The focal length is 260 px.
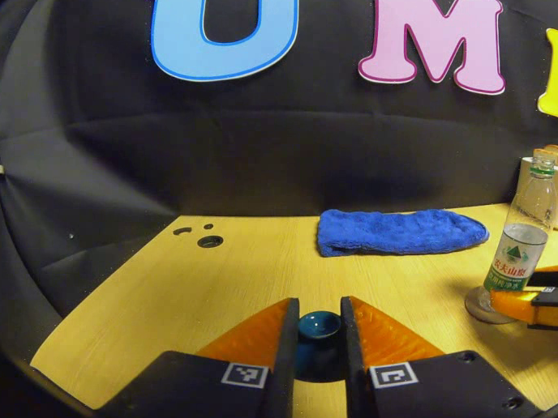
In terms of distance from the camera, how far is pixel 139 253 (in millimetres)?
483

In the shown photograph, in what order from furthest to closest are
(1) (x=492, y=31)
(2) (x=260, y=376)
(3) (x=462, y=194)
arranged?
1. (3) (x=462, y=194)
2. (1) (x=492, y=31)
3. (2) (x=260, y=376)

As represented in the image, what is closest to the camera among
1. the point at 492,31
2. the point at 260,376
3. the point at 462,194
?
the point at 260,376

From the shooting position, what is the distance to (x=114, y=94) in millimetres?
430

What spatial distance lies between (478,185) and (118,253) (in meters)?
0.951

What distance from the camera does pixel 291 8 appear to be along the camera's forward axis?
33.3 centimetres

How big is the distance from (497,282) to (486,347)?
0.094m

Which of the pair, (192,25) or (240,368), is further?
(192,25)

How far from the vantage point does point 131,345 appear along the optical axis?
0.244 m

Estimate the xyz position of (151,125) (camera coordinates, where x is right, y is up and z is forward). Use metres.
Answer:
(-0.277, 0.190, 0.477)

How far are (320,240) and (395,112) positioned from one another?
31.7 cm

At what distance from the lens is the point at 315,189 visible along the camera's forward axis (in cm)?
55.3

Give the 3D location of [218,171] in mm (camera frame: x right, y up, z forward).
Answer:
(-132, 90, 546)

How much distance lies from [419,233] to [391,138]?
22.3cm

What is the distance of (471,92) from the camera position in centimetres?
37.3

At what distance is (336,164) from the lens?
51.0cm

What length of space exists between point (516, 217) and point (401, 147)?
0.317 m

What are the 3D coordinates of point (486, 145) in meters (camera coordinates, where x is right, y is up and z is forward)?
(0.468, 0.154, 0.435)

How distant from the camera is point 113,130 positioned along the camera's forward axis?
478 mm

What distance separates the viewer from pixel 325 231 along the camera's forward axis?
496 mm

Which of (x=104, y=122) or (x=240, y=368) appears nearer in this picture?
(x=240, y=368)

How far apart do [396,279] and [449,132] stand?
360 mm

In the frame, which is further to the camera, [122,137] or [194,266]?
[122,137]
